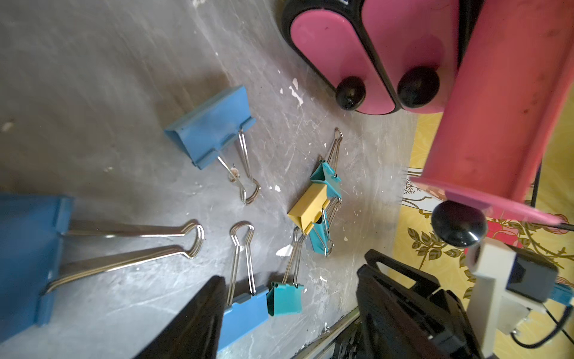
For point 268,39 and point 336,144, whose distance to the camera is larger? -> Point 336,144
Of point 351,189 and point 493,234, is the latter farther from the camera? (yes/no) -> Yes
Which is further off, point 432,27 or point 283,127? -> Point 283,127
depth from camera for point 189,287
Use centimeters. -> About 13.6 cm
Now find how far point 189,287 is from point 493,234. Use centimeters. -> About 75.6 cm
